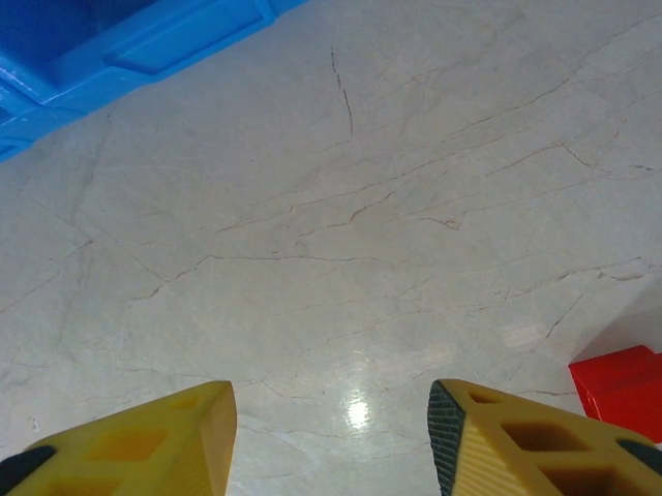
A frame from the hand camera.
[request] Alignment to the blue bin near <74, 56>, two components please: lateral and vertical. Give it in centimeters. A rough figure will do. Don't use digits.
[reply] eleven centimetres left and seven centimetres up
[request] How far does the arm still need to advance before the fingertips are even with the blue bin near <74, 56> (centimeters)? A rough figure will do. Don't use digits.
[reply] thirteen centimetres
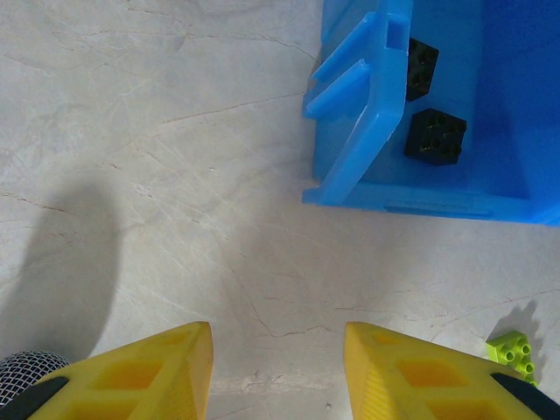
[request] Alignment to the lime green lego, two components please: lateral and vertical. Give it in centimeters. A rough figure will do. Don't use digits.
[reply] nineteen centimetres right and fourteen centimetres down
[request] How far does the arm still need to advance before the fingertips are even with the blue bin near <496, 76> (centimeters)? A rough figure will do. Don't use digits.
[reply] twenty centimetres
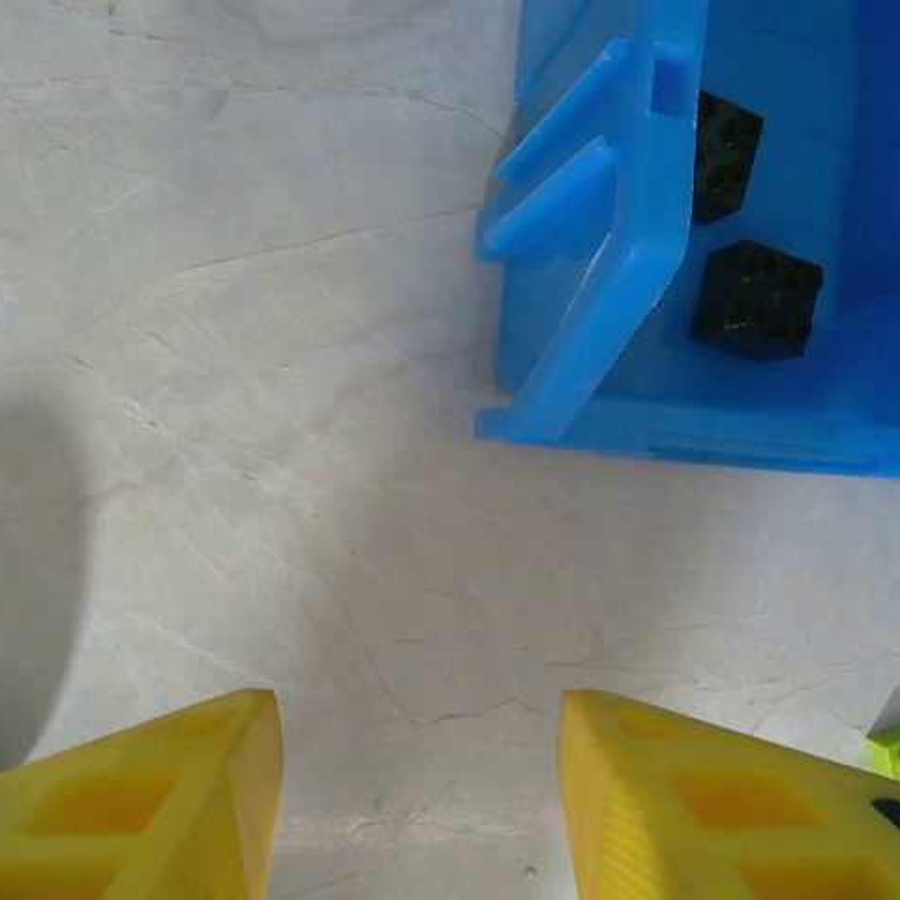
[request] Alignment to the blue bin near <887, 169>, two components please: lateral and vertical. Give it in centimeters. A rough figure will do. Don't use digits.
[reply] sixteen centimetres right and five centimetres up
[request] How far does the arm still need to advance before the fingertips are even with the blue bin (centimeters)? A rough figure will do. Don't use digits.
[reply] twenty centimetres
